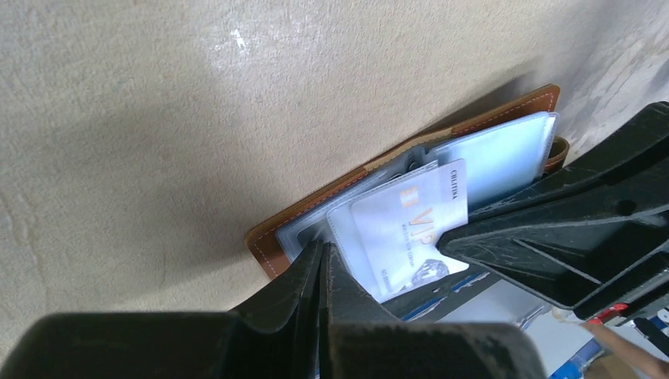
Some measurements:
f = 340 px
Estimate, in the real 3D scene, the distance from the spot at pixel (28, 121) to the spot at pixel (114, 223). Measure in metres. 0.036 metres
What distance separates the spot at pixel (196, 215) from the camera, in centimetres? 11.4 centimetres
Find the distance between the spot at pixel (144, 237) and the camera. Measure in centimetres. 10.8 centimetres
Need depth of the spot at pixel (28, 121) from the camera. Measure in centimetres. 7.4 centimetres
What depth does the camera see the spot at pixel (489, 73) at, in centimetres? 15.2 centimetres
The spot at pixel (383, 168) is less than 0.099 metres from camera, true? no
